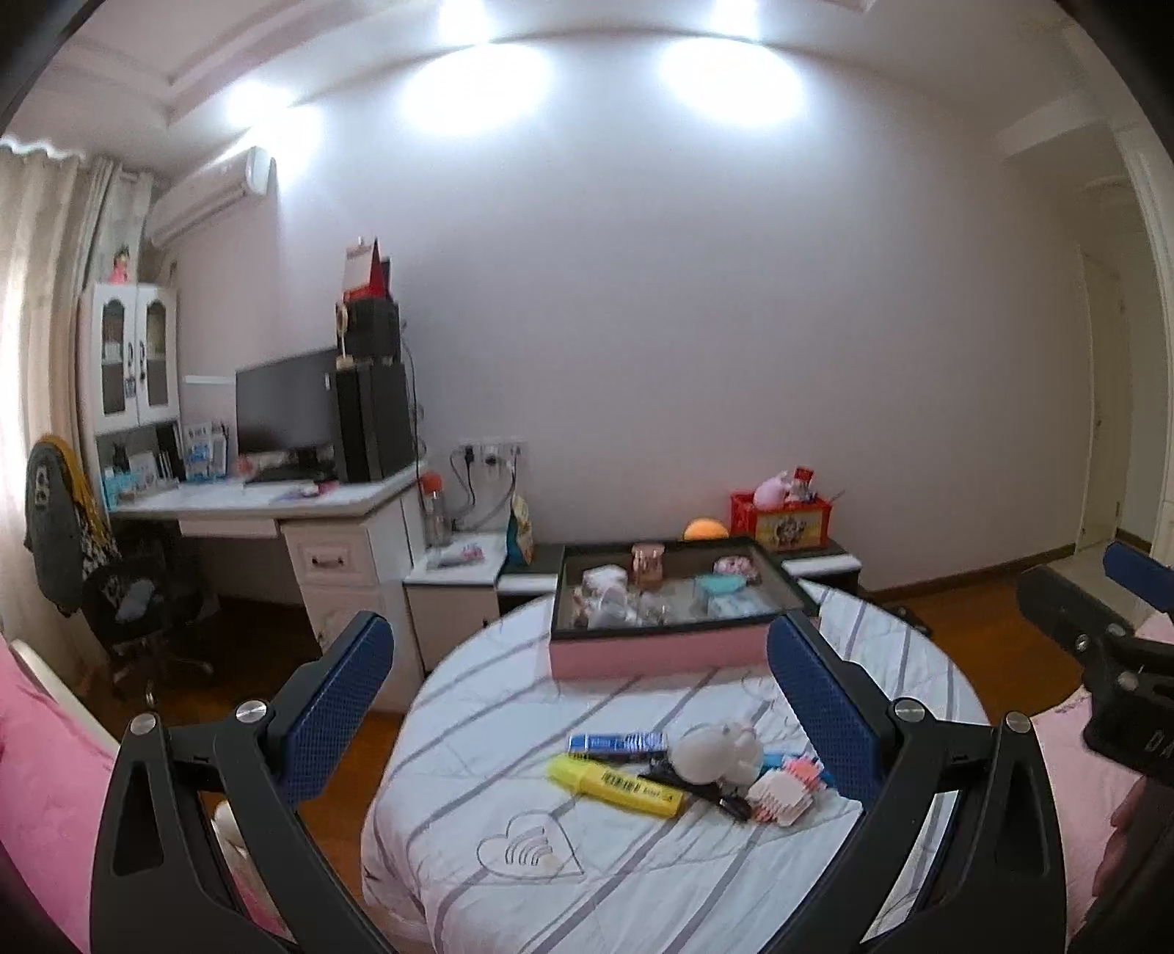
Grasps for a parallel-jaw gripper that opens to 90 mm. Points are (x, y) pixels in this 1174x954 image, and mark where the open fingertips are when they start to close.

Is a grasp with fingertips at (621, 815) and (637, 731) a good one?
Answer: Yes

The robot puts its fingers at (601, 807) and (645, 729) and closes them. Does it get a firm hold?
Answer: Yes

